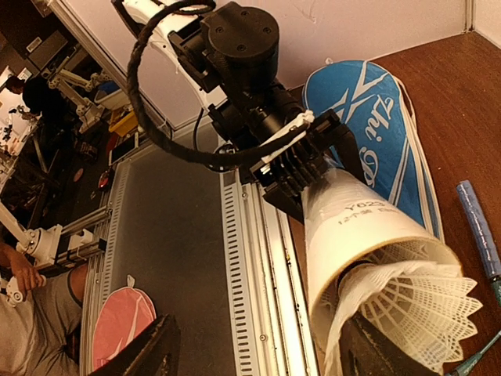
In this picture, how far from the camera is the white shuttlecock at (415, 301) (m)?
Answer:
0.10 m.
What's the lateral misalignment of the white shuttlecock at (415, 301) relative to the jaws (m)?
Answer:
About 0.07 m to the right, I think.
